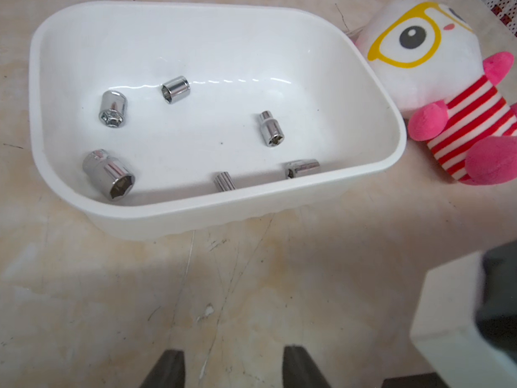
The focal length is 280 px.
- Going straight to the plush doll from the chrome socket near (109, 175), does the wrist move toward the image's left or right side?
A. right
B. left
- A. right
- Which way, rightward or leftward in the camera's view, must the plush doll be slid to knock into the chrome socket?
A. leftward
B. rightward
- A. leftward
- With scissors working down from the picture's top, which of the chrome socket or the plush doll do they reach first?
A. the chrome socket
B. the plush doll
- B. the plush doll
